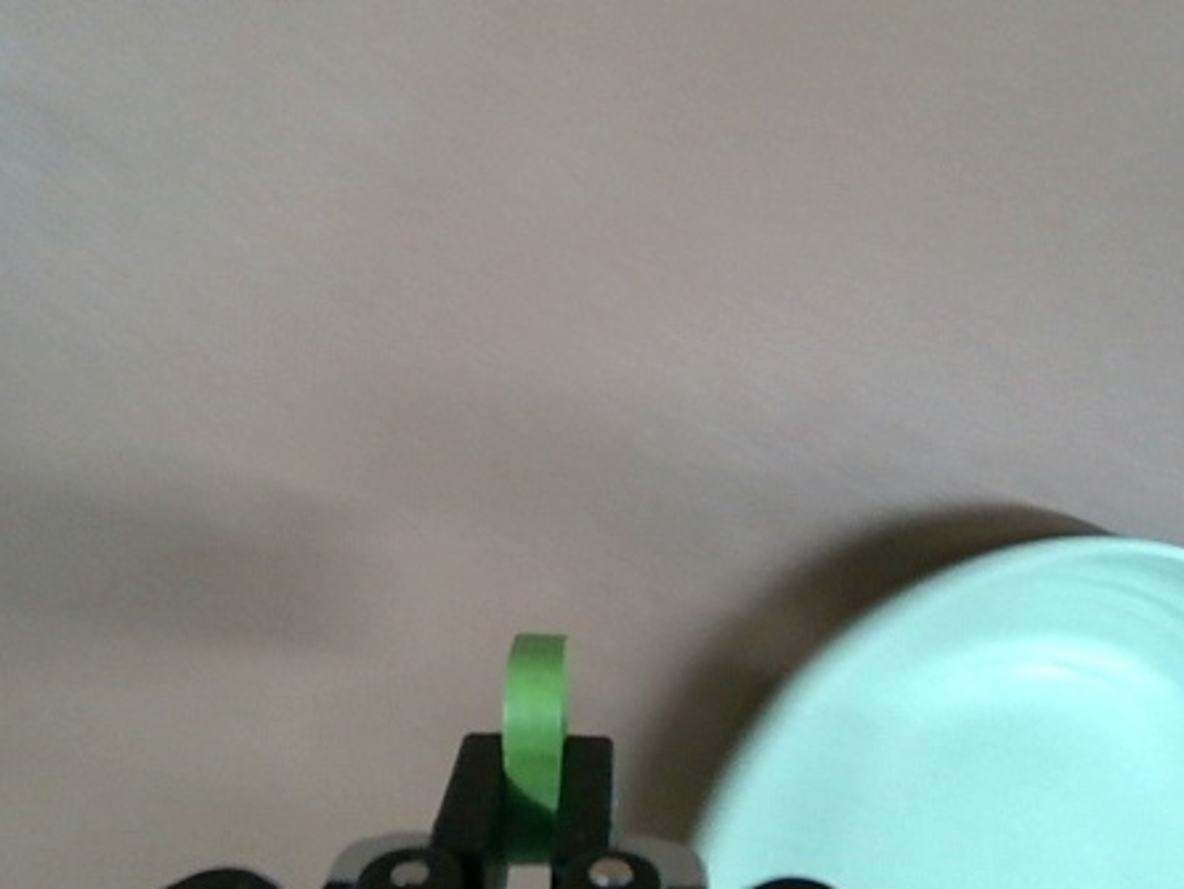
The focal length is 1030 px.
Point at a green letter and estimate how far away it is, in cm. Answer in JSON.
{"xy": [534, 741], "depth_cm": 14.0}
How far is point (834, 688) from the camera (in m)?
0.244
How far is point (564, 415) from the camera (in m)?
0.235
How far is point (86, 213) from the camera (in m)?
0.213
